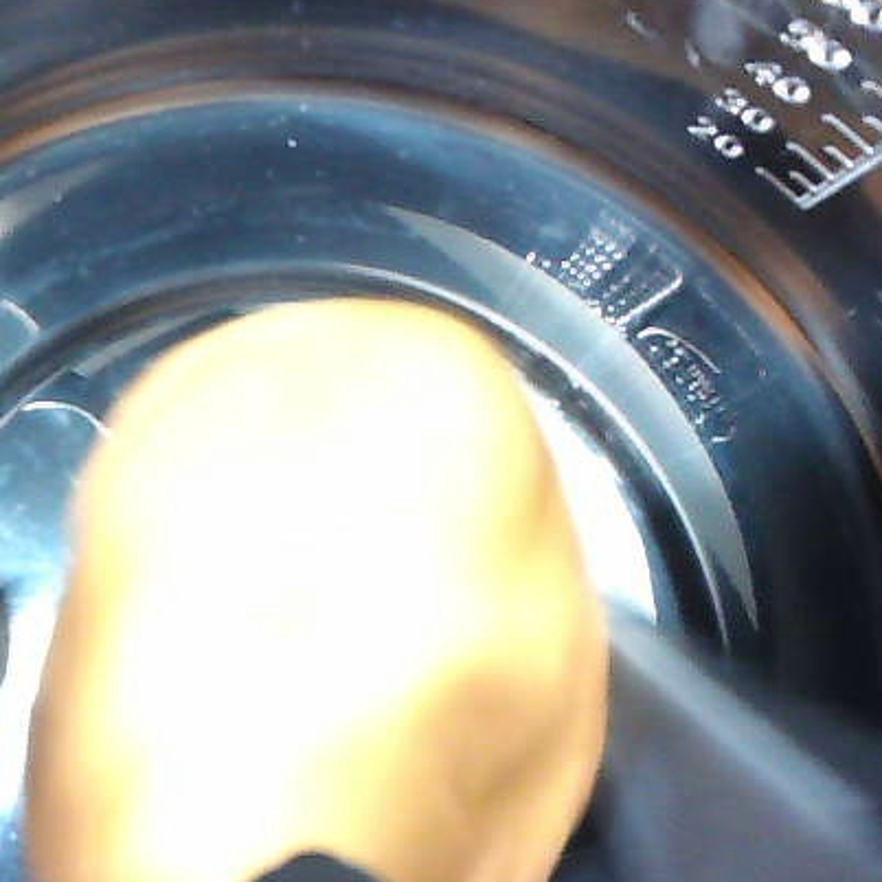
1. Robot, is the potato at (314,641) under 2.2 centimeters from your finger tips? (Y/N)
N
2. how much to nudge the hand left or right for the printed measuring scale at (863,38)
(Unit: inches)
right 2.3
